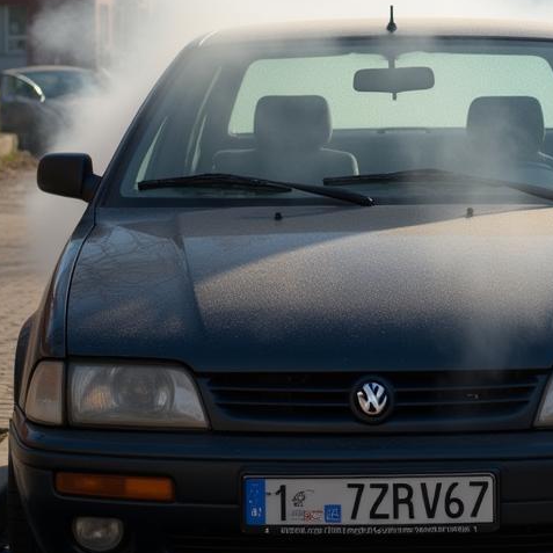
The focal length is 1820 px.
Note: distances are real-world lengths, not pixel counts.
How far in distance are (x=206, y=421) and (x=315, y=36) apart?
80.5 inches

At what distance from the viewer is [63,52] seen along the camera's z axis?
2512 inches

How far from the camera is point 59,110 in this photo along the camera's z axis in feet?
96.4

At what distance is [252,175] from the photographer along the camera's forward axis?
17.4ft

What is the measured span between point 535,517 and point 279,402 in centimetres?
61

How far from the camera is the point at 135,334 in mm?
4162

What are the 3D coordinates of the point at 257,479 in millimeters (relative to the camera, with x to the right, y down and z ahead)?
(-39, 437, 3980)

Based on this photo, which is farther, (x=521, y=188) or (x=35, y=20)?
(x=35, y=20)

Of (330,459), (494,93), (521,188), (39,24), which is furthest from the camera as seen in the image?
(39,24)

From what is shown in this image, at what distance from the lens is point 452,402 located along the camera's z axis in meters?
3.99

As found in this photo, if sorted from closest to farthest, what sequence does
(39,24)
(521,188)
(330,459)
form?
1. (330,459)
2. (521,188)
3. (39,24)

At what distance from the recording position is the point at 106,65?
55.9m

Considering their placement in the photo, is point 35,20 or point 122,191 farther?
point 35,20

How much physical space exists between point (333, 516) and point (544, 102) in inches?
110

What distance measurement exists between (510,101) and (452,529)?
6.21 feet

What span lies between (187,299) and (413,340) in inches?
22.3

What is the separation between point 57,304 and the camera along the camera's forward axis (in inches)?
172

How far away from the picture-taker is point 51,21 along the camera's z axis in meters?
63.3

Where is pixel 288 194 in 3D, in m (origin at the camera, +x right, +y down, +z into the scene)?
(0.03, -0.23, 5.11)

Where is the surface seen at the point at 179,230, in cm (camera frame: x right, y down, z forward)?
(-25, -12, 480)

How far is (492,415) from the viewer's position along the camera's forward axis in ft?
13.1

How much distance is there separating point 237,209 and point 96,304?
822 mm

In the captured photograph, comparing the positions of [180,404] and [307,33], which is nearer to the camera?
[180,404]
